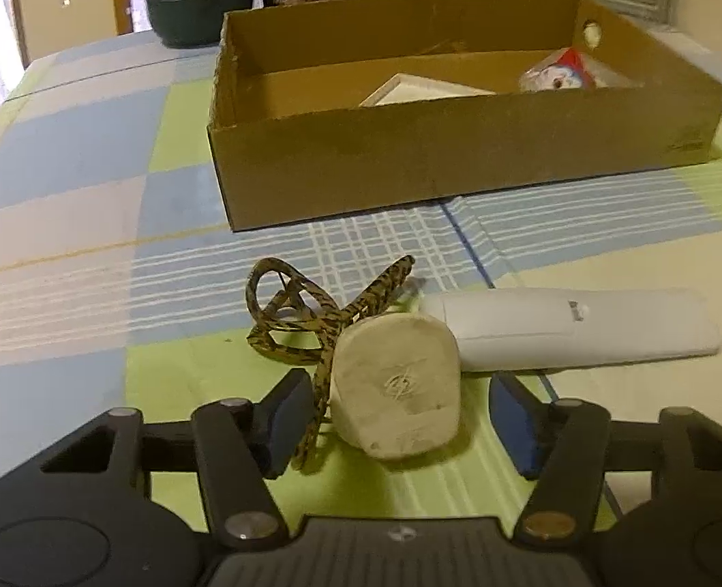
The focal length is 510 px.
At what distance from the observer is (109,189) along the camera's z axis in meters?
0.306

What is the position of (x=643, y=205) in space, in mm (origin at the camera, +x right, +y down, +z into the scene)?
(174, -52, 276)

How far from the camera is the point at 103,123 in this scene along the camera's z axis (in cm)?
37.0

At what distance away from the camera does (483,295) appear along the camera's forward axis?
0.209 meters

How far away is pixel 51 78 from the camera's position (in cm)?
45.6

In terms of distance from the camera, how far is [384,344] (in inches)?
6.65

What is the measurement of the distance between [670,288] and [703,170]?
0.462 feet

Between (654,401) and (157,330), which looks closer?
(654,401)

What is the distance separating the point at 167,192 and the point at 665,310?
0.289 meters

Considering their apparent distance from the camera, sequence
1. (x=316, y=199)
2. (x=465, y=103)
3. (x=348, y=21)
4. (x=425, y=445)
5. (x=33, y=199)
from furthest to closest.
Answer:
(x=348, y=21), (x=33, y=199), (x=316, y=199), (x=465, y=103), (x=425, y=445)

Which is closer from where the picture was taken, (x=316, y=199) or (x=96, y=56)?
(x=316, y=199)

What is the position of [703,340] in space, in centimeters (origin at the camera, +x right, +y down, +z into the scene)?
(16.1, 2.6, 20.1)

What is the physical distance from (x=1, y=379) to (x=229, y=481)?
205mm

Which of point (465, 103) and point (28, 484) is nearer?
point (28, 484)

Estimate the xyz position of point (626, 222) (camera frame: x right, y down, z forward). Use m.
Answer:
(0.155, -0.040, 0.267)

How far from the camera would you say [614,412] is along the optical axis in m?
0.188

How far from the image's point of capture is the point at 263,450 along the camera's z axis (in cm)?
10.2

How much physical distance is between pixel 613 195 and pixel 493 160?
0.277 feet

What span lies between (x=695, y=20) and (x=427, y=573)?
2.402ft

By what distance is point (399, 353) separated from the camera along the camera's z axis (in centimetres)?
16.9

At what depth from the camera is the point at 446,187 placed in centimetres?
27.9

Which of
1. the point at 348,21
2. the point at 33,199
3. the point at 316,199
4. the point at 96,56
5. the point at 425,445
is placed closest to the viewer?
the point at 425,445

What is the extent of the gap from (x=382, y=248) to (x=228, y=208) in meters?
0.084
